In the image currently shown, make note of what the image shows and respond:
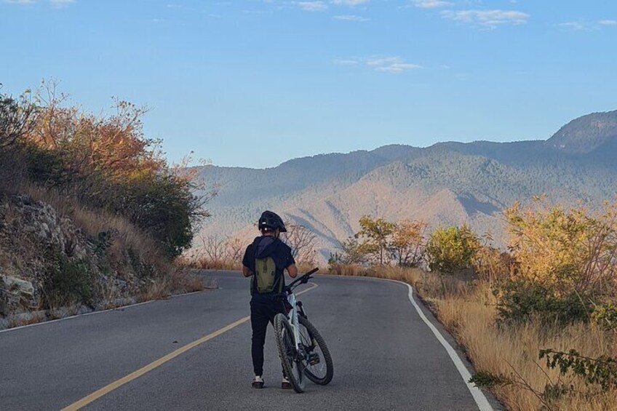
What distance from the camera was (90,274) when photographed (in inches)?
846

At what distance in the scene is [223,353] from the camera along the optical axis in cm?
1254

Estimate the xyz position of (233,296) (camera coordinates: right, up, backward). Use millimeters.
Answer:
(-2215, -2675, -26062)

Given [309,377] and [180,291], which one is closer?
[309,377]

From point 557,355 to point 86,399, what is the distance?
4.71 metres

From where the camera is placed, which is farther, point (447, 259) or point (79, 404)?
point (447, 259)

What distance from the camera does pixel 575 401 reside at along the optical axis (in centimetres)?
848

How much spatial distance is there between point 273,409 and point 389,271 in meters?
37.6

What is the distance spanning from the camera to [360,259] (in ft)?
184

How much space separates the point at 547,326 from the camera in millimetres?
15391

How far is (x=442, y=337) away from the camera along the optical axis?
51.9 ft

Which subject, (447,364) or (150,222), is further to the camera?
(150,222)

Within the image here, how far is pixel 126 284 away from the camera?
2416cm

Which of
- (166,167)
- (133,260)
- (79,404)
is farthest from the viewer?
(166,167)

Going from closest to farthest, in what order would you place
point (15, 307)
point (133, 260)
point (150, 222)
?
point (15, 307), point (133, 260), point (150, 222)

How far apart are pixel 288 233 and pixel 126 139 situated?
105 feet

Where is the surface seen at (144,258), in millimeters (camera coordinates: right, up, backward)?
(-5065, -1640, -27359)

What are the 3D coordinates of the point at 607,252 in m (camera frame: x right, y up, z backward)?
(6.69, -1.06, -19.81)

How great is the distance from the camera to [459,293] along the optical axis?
91.9 feet

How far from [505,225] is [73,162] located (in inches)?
533

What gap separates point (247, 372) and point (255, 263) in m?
1.67

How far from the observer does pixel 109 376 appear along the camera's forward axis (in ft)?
34.0

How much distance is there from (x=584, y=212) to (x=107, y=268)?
12.2 metres
